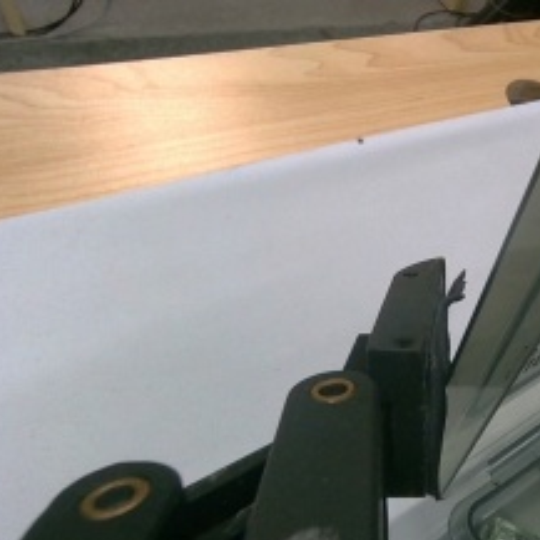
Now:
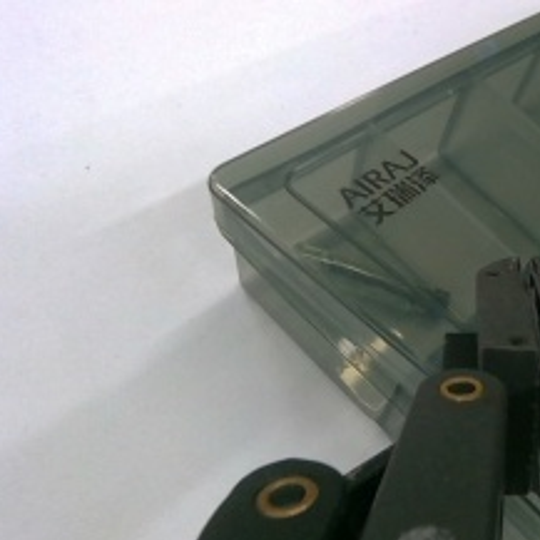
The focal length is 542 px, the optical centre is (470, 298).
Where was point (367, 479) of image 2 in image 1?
on the gripper
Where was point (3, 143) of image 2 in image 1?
[226, 356]
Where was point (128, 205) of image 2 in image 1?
hidden
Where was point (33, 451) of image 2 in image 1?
out of view
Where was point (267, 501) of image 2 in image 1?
on the gripper
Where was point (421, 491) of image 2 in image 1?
on the gripper
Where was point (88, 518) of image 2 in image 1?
out of view
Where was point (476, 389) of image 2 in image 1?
on the gripper
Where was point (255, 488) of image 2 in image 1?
on the gripper
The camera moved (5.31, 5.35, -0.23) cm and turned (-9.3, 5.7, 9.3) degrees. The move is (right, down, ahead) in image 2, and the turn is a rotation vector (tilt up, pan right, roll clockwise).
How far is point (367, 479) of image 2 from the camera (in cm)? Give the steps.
Same point in image 1: it moves with the camera, so can't triangulate
Estimated depth ≈ 6.7 cm
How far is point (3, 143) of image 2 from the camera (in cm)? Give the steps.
Same point in image 1: (226, 356)
Lens distortion: small
Without the rotation = (226, 356) rotated by (9.3, -5.7, -9.3) degrees = (167, 314)
Shift in y = 314 − 143 = 171 px
Pixels from centre = 314 − 298 = 16 px
Depth = (focal length × move down − pixels from centre × move ahead) / shift = (542 × 5.35 − 16 × (-0.23)) / 171 = (2899.7 − (-3.68)) / 171 = 2903.38 / 171 = 17.0 cm
